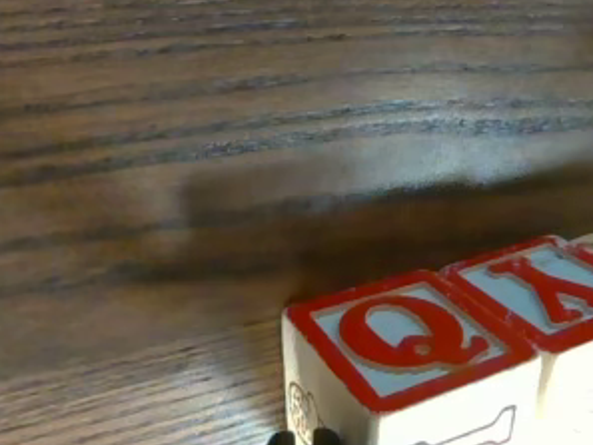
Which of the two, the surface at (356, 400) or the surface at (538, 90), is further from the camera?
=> The surface at (538, 90).
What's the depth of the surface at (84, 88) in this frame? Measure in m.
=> 0.082 metres.
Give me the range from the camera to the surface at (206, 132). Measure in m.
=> 0.090 metres.
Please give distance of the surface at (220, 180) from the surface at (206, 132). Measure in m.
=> 0.007 metres.
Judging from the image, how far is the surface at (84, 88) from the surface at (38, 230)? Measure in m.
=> 0.020 metres.
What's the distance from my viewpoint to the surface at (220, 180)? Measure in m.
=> 0.094 metres.
